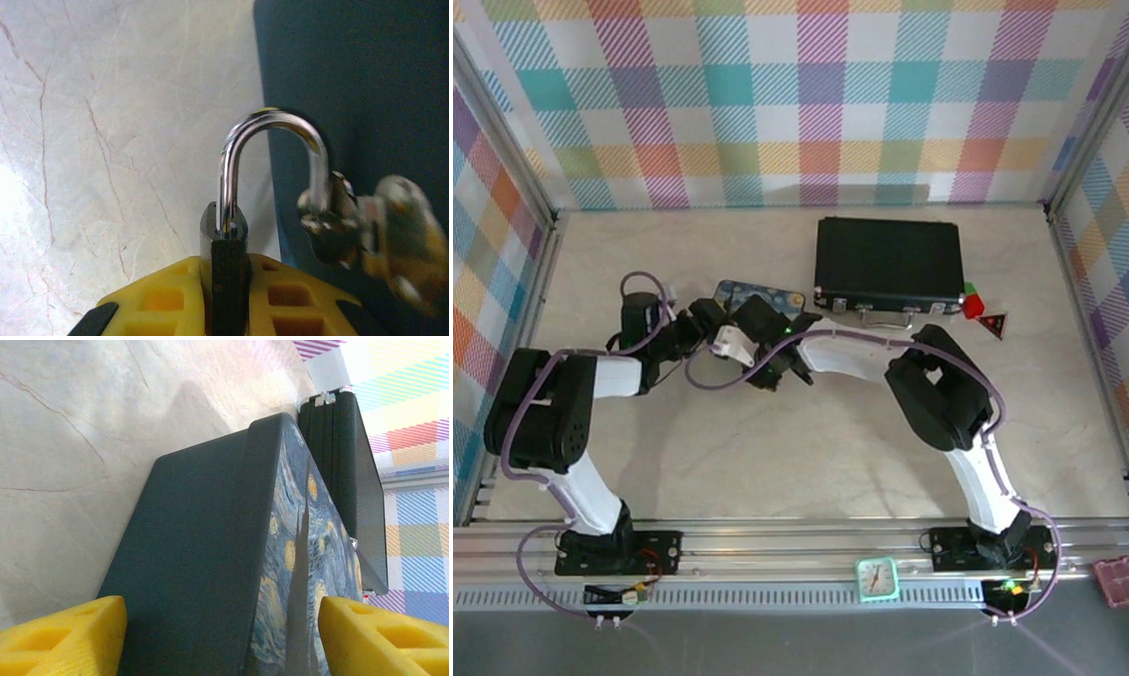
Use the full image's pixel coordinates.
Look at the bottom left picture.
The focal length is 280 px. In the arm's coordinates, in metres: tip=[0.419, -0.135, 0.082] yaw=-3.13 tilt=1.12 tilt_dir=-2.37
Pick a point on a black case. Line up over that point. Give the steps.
Black case: pixel (351, 480)
Spot straight below the gripper: (223, 613)
Offset right in the picture ≈ 0.215 m
Offset up in the picture ≈ 0.104 m
Picture right, in the arm's axes = (cos(yaw), sin(yaw)) = (cos(-3.13), sin(-3.13)) = (-1.000, -0.012)
Picture up, in the arm's axes = (-sin(yaw), cos(yaw)) = (0.012, -1.000)
Move = offset right × picture right + offset up × picture up = 0.215 × (-1.000, -0.012) + 0.104 × (0.012, -1.000) = (-0.214, -0.107) m
New position = tip + move = (0.419, -0.135) + (-0.214, -0.107) = (0.205, -0.242) m
Distance to move = √((-0.214)² + (-0.107)²) = 0.239 m
Lined up before moving (within 0.02 m)? 0.239 ≥ 0.02, so no
